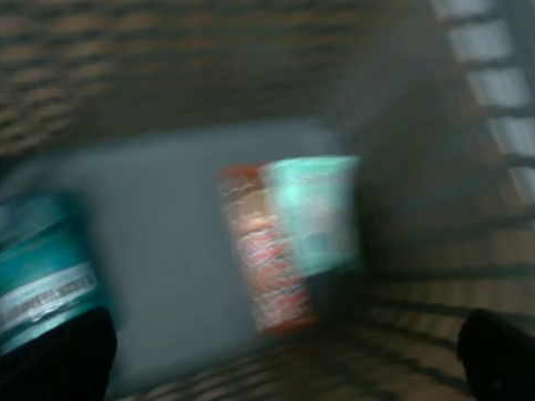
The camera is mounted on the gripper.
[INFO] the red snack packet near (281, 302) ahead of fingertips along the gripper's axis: 8.0 inches
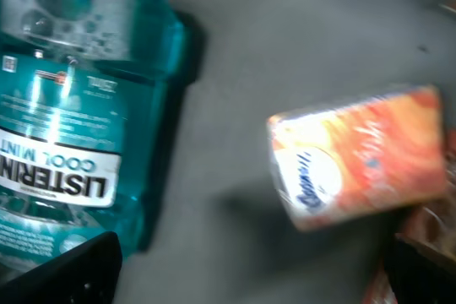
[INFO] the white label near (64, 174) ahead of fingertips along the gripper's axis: 1.1 inches
